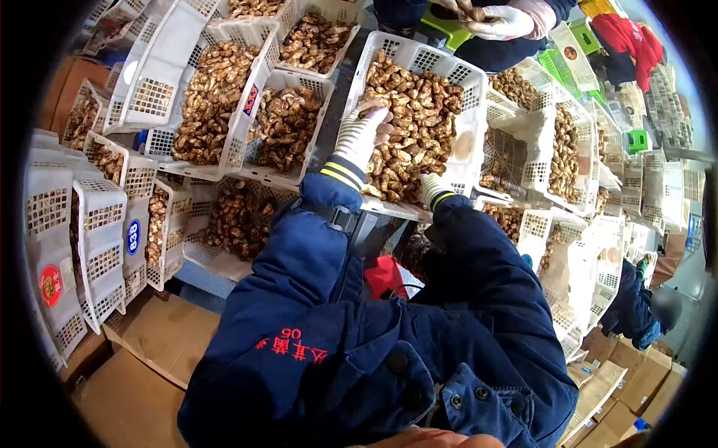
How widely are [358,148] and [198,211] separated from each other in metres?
0.74

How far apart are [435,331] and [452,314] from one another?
4.0 cm

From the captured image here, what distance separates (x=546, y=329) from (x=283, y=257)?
354mm

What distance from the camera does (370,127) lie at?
33.7 cm

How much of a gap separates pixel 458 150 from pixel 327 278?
21.17 inches

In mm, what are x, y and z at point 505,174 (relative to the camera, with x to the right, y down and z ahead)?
(625, -222, 924)

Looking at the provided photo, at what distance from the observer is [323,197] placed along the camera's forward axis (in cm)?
31.4

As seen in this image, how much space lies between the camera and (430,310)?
29.4cm

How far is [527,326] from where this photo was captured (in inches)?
7.99

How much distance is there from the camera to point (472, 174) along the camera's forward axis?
564mm

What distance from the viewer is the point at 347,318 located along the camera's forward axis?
0.25m

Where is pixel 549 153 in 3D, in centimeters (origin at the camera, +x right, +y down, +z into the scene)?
(62.3, -23.8, 59.3)

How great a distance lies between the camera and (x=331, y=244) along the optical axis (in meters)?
0.32

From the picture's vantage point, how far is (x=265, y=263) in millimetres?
290

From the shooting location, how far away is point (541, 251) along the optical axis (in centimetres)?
64.6

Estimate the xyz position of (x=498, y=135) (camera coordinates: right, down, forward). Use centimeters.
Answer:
(59.4, -40.1, 89.3)

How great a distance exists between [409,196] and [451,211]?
218 millimetres
